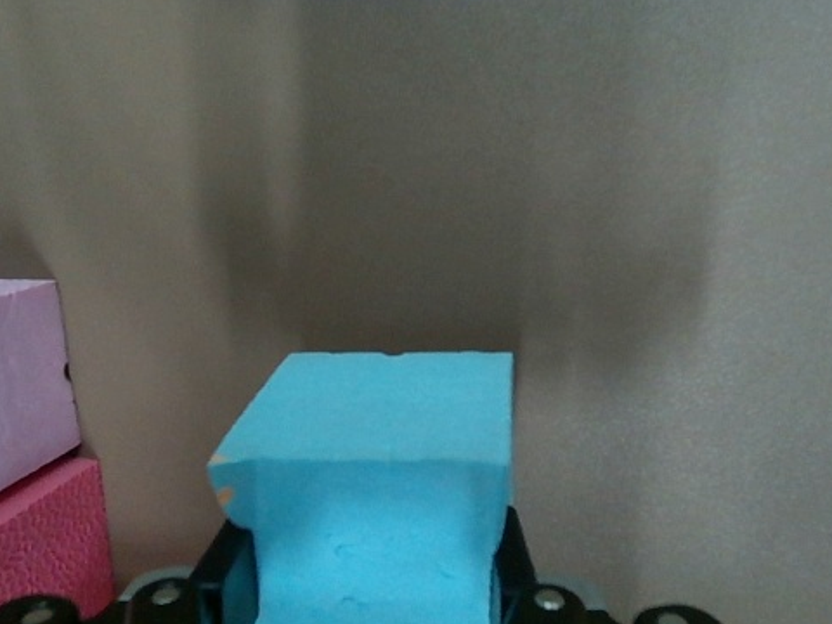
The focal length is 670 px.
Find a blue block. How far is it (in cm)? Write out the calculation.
Pixel: (364, 465)
Endpoints: (248, 527), (501, 527)
Apparent size = 501 - 248 = 253 px
Actual size ≈ 5.1 cm
Depth = focal length × actual size / apparent size = 670 × 5.1 / 253 = 13.5 cm
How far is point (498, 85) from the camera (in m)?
0.18
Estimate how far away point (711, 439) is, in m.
0.18
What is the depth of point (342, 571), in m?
0.13
